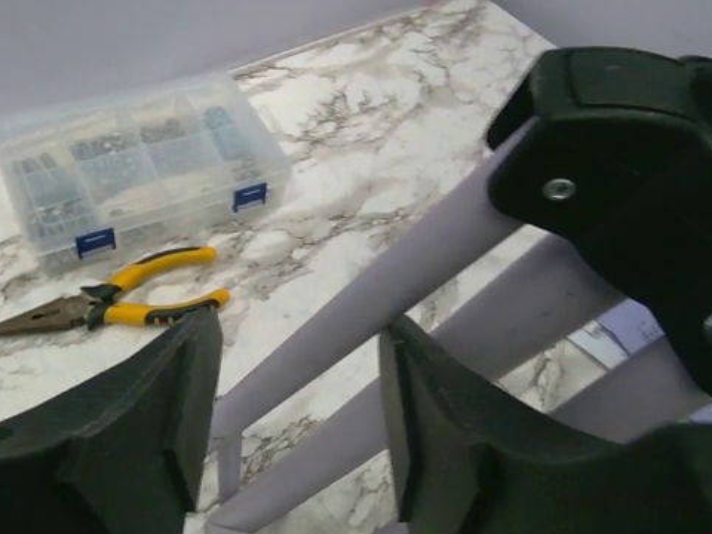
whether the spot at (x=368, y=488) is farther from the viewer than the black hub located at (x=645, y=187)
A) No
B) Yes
B
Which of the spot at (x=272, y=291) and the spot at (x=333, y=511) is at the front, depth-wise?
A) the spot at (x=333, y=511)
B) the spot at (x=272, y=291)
A
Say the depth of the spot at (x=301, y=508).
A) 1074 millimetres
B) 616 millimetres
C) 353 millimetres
C
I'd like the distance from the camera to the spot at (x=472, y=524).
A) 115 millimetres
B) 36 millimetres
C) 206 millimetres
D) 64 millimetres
D
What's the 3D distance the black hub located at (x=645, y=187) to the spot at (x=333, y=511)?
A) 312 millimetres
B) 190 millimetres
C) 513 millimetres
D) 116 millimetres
A
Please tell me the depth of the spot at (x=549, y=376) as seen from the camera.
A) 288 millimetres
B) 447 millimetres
B
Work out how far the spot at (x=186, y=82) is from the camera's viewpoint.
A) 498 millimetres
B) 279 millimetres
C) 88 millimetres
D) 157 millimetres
A
